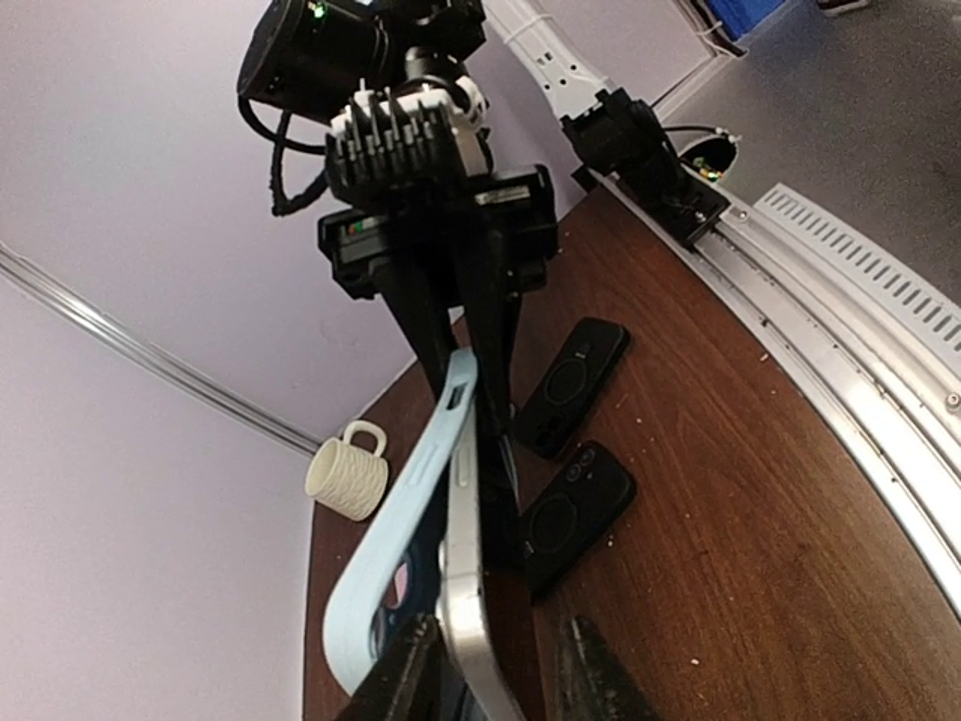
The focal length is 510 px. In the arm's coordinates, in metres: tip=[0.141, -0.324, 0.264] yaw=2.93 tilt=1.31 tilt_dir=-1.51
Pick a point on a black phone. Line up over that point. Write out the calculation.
Black phone: at (562, 398)
Going straight down, the gripper lands at: (500, 637)
Error right in the picture ≈ -0.145 m, after correcting for the viewing angle (in raw pixels, the point is right of the landing spot)
Error up in the picture ≈ 0.300 m
Picture right, in the arm's axes = (cos(yaw), sin(yaw)) = (cos(2.93), sin(2.93)) = (-0.978, 0.210)
Picture up, in the arm's axes = (-sin(yaw), cos(yaw)) = (-0.210, -0.978)
Move = error right * picture right + error up * picture up = -0.145 * (-0.978, 0.210) + 0.300 * (-0.210, -0.978) = (0.079, -0.324) m
Goal = tip + move = (0.141, -0.324) + (0.079, -0.324) = (0.220, -0.648) m
Length of the move = sqrt(0.079^2 + (-0.324)^2) = 0.333 m
Lined up already (within 0.02 m)? 0.333 >= 0.02, so no
